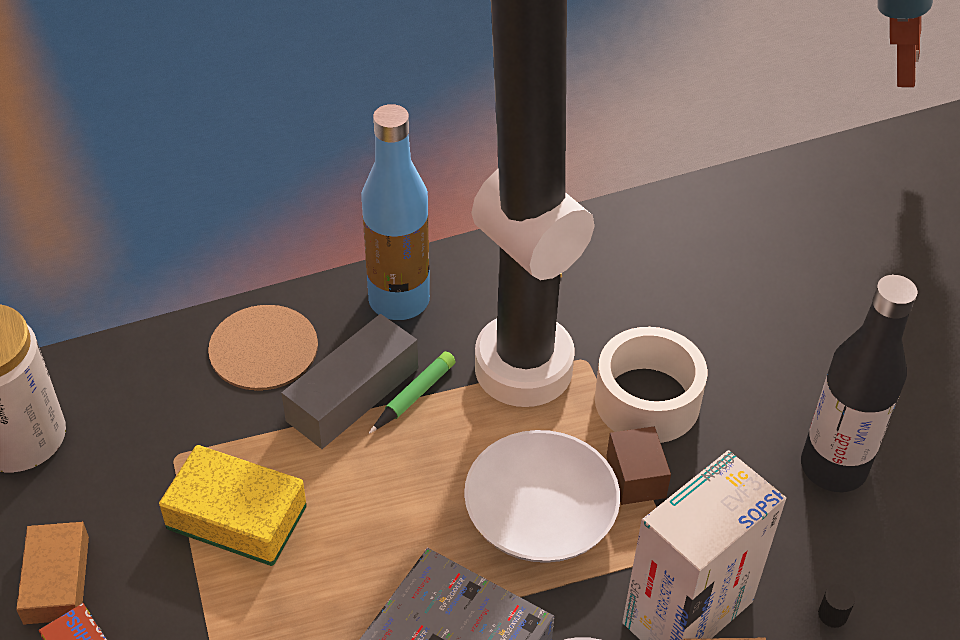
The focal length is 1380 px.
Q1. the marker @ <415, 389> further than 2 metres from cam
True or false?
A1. false

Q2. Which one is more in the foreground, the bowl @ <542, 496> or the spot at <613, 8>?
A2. bowl @ <542, 496>

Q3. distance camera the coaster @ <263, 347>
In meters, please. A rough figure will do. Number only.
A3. 1.3

